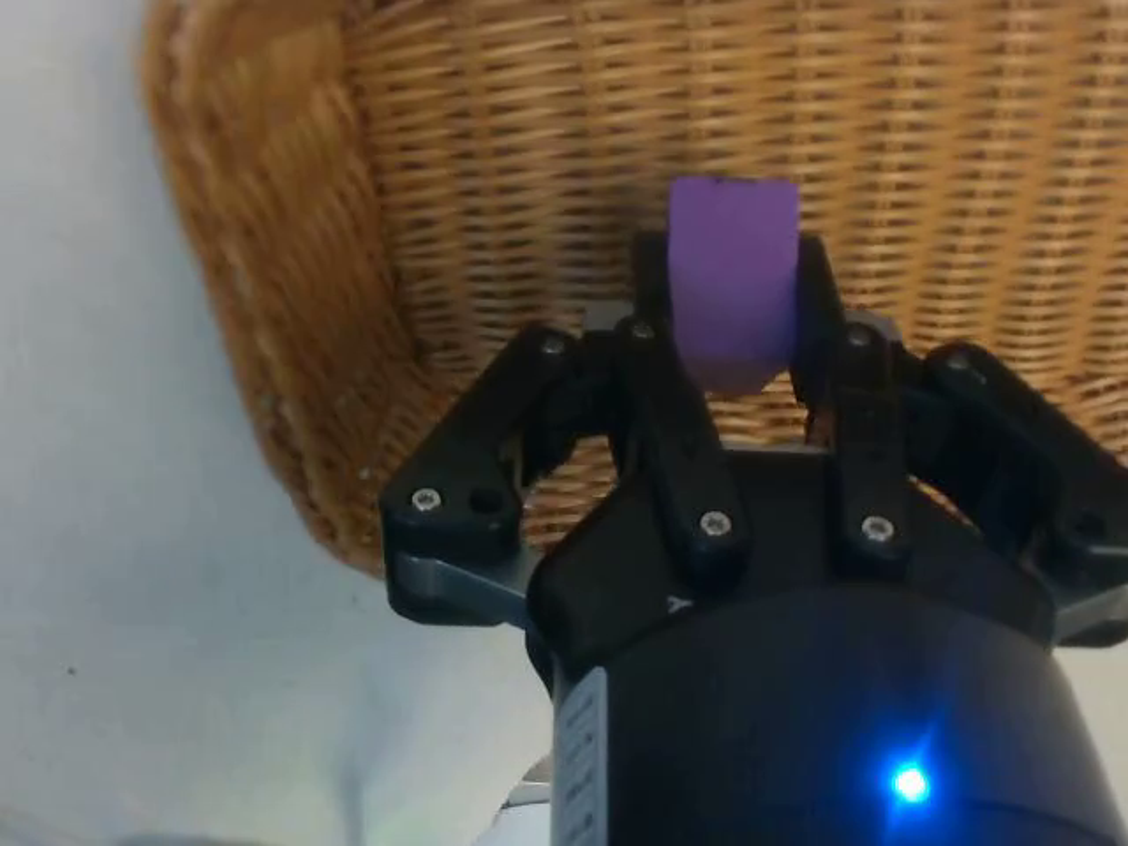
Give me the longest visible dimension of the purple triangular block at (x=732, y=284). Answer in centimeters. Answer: 4.2 centimeters
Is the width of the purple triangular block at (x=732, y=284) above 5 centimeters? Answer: Nope
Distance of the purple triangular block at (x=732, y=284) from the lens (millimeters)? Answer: 207 millimeters
